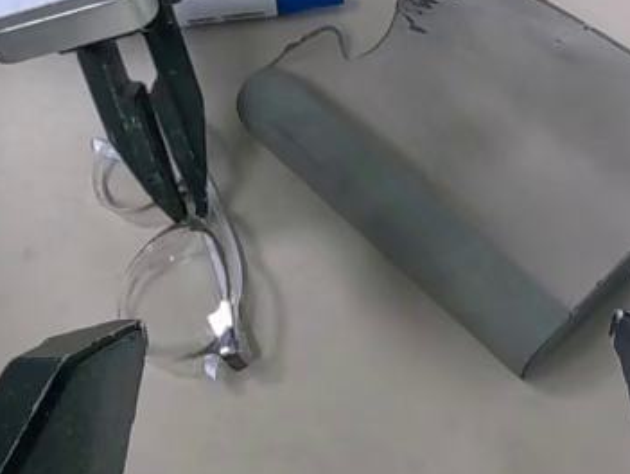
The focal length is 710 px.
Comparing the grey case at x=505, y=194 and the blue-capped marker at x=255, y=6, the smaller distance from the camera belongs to the grey case.
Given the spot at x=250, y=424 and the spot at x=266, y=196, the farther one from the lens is the spot at x=266, y=196.
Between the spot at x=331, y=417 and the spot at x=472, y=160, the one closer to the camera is the spot at x=331, y=417.
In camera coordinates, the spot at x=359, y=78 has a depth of 30.5 cm.
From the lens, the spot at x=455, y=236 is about 25.6 cm away.
